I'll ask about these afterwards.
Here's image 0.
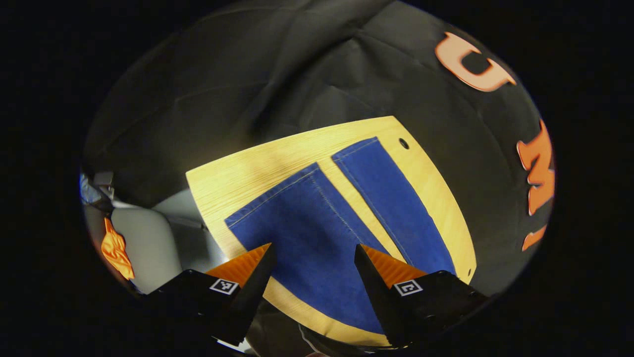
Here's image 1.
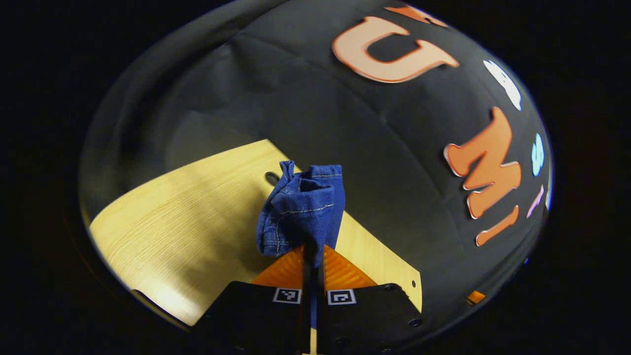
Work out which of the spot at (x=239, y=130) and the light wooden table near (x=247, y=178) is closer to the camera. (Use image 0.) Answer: The light wooden table near (x=247, y=178), it seems.
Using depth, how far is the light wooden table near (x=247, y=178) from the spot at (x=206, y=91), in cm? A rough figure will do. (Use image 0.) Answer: It comes to 43 cm.
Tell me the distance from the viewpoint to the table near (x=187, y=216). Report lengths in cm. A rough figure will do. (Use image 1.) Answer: Depth: 19 cm.
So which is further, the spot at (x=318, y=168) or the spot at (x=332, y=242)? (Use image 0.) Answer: Looks like the spot at (x=318, y=168).
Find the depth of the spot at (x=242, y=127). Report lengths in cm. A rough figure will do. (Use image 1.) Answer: It's roughly 44 cm from the lens.
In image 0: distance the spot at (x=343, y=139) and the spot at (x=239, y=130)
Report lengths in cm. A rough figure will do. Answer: They're about 56 cm apart.
